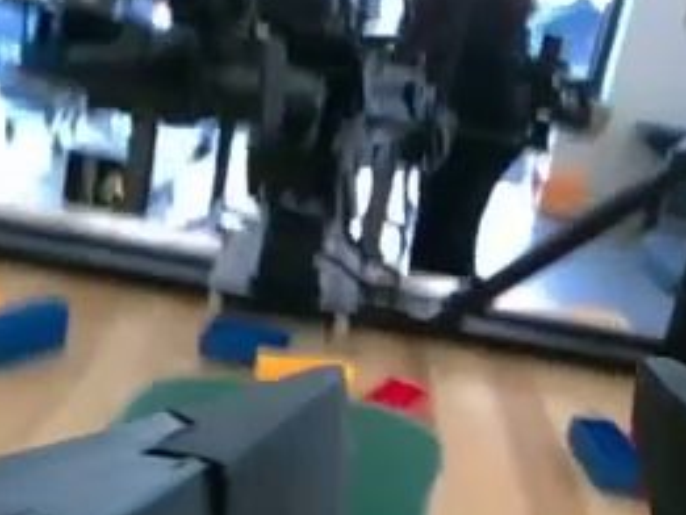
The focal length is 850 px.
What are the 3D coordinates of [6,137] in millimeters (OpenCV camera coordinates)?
(-1519, -546, 3997)

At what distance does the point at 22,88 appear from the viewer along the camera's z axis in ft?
12.820

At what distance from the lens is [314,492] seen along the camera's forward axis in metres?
0.090

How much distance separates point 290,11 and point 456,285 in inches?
12.18

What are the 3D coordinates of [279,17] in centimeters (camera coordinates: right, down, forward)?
(-4.4, -17.5, 62.2)

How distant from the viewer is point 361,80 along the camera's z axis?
668 mm

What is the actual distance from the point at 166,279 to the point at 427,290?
0.234 metres

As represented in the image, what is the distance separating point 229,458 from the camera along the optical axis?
0.246 ft

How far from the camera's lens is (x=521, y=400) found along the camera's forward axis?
66.2 centimetres

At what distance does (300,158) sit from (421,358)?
19.2cm

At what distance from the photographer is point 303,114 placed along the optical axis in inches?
25.47

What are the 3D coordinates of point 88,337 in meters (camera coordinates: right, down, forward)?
(-0.182, 0.058, 0.630)

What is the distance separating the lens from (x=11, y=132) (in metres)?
3.999

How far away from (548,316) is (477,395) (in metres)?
0.176

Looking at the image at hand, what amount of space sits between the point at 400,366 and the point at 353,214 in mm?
138

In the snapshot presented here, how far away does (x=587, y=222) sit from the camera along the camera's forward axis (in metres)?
0.712

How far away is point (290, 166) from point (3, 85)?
11.897 ft

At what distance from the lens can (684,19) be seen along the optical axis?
436.0 centimetres
